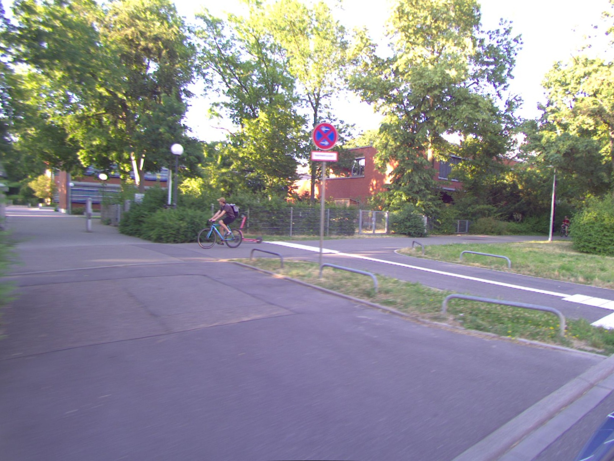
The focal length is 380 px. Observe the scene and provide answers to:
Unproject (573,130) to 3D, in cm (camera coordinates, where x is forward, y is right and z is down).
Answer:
(1957, 1392, -502)

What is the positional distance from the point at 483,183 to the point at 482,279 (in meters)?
25.0

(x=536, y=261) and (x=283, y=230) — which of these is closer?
(x=536, y=261)

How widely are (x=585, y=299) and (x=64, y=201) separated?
56775 millimetres

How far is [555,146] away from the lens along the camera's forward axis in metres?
17.3

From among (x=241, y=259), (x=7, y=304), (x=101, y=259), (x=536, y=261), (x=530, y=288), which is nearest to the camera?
(x=7, y=304)

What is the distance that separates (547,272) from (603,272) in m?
1.45

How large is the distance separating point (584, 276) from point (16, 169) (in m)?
21.0

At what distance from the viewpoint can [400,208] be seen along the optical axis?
24.0 meters

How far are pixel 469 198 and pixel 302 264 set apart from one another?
99.2ft

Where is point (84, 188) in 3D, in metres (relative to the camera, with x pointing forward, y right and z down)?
(51.34, -29.62, -5.40)

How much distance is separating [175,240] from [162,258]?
4.70 m

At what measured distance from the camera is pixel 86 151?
33.4m

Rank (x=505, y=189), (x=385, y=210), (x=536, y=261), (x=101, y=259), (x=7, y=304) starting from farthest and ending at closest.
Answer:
1. (x=505, y=189)
2. (x=385, y=210)
3. (x=536, y=261)
4. (x=101, y=259)
5. (x=7, y=304)

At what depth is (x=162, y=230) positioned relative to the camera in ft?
48.0

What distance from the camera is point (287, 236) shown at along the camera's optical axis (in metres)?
18.2

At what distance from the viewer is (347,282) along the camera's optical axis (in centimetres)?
742

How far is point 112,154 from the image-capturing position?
32188mm

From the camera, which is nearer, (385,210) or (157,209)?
(157,209)

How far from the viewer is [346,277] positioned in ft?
26.0

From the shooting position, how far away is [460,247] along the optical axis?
14474 millimetres

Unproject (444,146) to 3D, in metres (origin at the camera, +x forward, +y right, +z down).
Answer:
(33.29, 12.12, -7.07)
